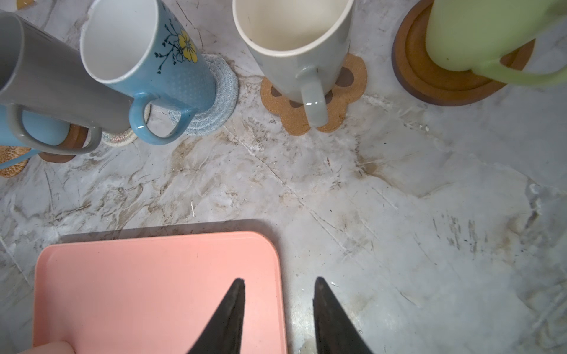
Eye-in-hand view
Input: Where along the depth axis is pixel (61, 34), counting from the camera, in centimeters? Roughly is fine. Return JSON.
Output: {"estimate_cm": 36}
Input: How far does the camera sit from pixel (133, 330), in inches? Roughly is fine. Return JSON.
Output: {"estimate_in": 10}
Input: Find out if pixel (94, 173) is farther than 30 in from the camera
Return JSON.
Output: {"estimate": false}
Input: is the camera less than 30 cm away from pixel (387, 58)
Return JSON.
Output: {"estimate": true}
